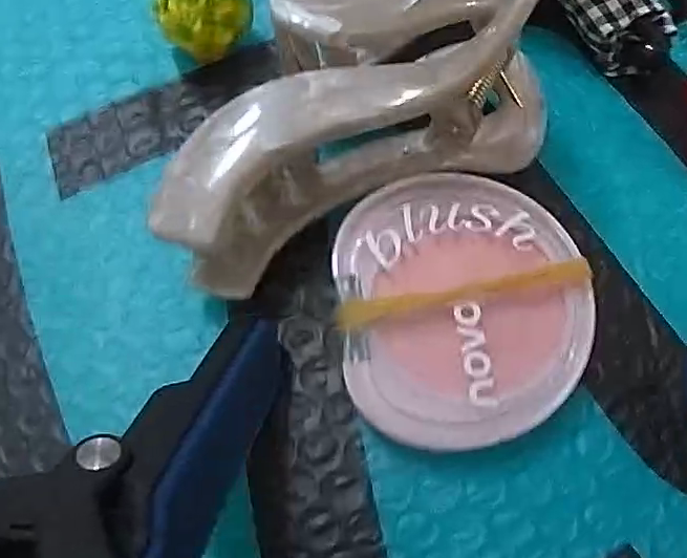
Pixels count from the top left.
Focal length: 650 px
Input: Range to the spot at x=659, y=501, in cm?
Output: 11
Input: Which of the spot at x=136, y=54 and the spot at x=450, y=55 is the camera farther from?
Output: spot at x=136, y=54
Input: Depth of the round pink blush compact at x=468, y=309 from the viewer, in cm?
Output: 12
